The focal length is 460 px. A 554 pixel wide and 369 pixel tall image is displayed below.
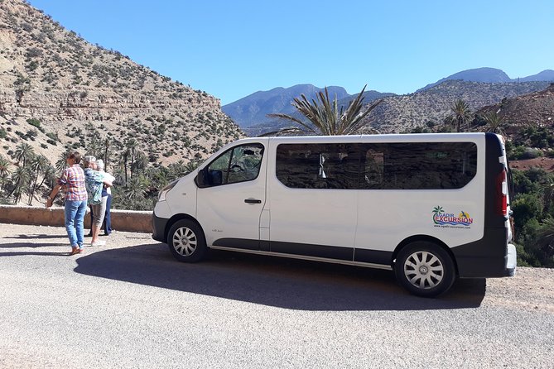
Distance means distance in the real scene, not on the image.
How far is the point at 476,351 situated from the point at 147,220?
7.61m

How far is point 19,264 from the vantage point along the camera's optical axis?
730cm

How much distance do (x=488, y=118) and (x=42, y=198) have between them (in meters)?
52.3

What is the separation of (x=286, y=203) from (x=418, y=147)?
1918mm

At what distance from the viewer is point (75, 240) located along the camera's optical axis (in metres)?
7.81

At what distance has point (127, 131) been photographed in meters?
71.9

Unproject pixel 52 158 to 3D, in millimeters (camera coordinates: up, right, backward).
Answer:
(3460, -29769, -60375)

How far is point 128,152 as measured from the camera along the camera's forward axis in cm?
6500

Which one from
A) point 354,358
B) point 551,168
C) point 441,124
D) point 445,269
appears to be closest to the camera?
point 354,358

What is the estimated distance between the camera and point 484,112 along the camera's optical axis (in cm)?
7069

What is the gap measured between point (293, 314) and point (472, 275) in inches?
87.5

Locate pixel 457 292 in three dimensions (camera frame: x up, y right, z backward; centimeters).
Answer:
(-139, 233, -587)

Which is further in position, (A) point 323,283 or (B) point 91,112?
(B) point 91,112

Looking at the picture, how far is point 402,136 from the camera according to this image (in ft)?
18.9

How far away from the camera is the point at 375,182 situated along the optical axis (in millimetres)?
5887

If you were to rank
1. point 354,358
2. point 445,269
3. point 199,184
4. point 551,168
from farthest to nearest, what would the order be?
point 551,168 → point 199,184 → point 445,269 → point 354,358

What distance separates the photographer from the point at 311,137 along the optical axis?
628cm

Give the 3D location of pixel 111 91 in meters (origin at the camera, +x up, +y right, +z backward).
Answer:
(14.78, -26.27, -72.19)

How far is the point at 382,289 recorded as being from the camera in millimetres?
5980

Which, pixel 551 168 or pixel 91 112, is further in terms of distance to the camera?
pixel 91 112

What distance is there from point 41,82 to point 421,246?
72.1 meters

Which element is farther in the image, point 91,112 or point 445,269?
point 91,112

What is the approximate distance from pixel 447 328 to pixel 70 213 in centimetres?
615
